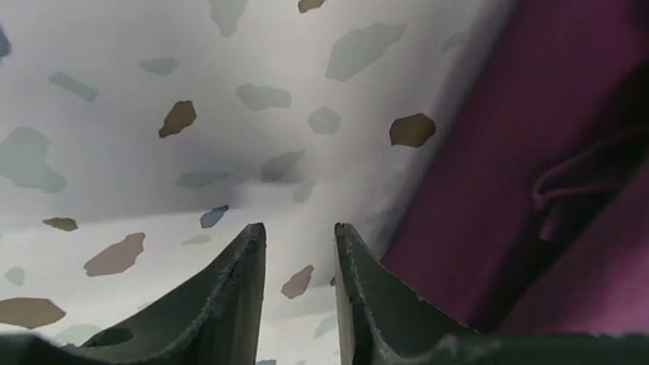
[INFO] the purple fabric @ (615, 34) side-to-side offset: Right by 0.067 m
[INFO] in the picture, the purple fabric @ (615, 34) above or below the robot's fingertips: Above
